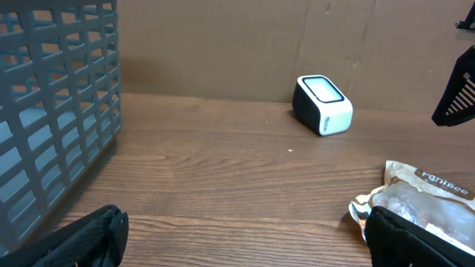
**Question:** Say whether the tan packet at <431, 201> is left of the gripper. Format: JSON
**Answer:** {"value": false}

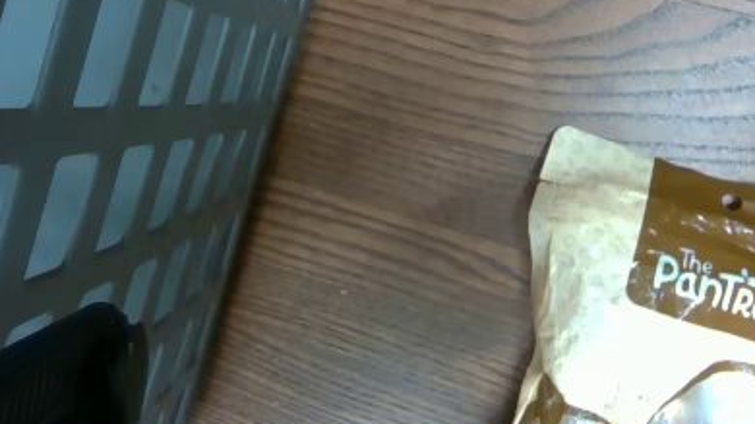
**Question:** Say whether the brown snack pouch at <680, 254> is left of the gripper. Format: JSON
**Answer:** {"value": false}

